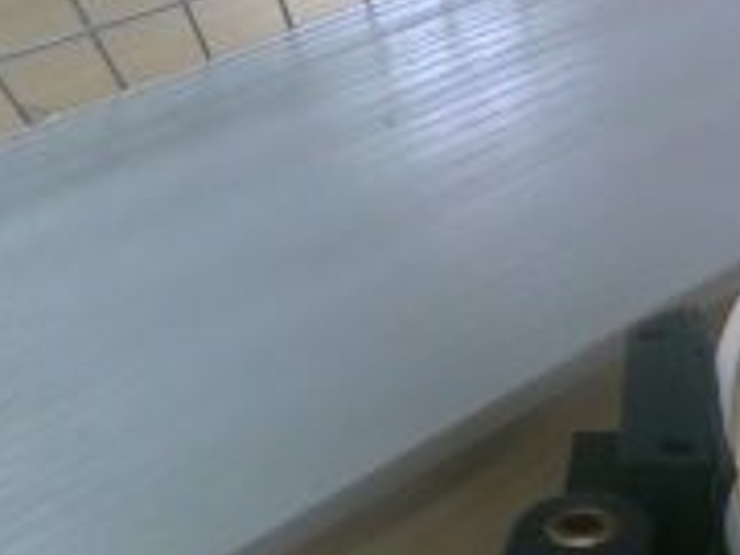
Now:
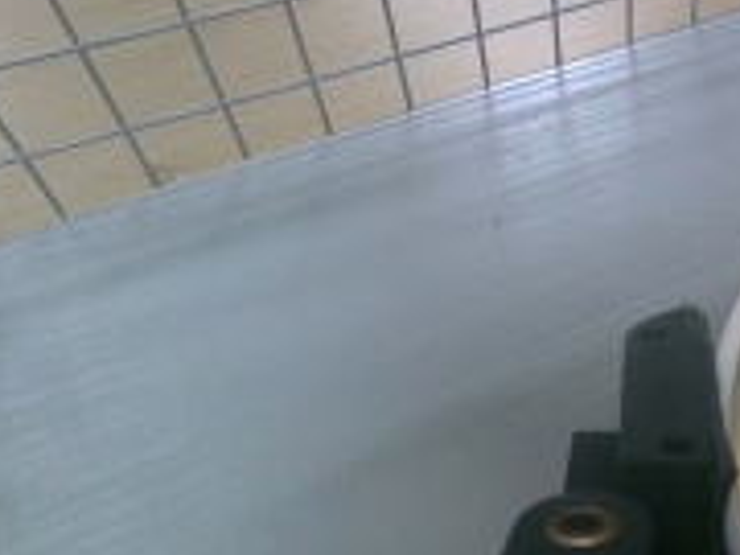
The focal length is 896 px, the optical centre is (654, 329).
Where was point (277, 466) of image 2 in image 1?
[185, 369]
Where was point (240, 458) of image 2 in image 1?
[145, 366]
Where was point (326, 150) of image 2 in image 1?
[207, 75]
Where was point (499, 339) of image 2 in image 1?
[402, 228]
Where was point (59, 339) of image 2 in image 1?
out of view
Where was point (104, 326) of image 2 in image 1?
out of view
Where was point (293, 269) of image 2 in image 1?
[184, 186]
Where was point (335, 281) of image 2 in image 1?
[228, 193]
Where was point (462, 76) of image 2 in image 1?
out of view
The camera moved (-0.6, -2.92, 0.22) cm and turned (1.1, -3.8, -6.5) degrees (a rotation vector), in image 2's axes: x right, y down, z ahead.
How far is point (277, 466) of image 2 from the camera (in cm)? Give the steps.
In image 1: (185, 369)
Lens distortion: small
Without the rotation = (185, 369) rotated by (-1.1, 3.8, 6.5) degrees = (256, 336)
Disparity in y = 336 - 466 = -130 px
Pixels from centre = 336 - 329 = 7 px
Depth = (focal length * move down - pixels from centre * move ahead) / disparity = (896 * (-2.92) - 7 * 0.22) / (-130) = (-2616.32 - 1.54) / (-130) = -2617.86 / (-130) = 20.1 cm
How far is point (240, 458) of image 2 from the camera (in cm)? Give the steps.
In image 1: (145, 366)
Lens distortion: small
Without the rotation = (145, 366) rotated by (-1.1, 3.8, 6.5) degrees = (219, 329)
Disparity in y = 329 - 458 = -129 px
Pixels from centre = 329 - 329 = 0 px
Depth = (focal length * move down - pixels from centre * move ahead) / disparity = (896 * (-2.92) - 0 * 0.22) / (-129) = (-2616.32 - 0) / (-129) = -2616.32 / (-129) = 20.3 cm
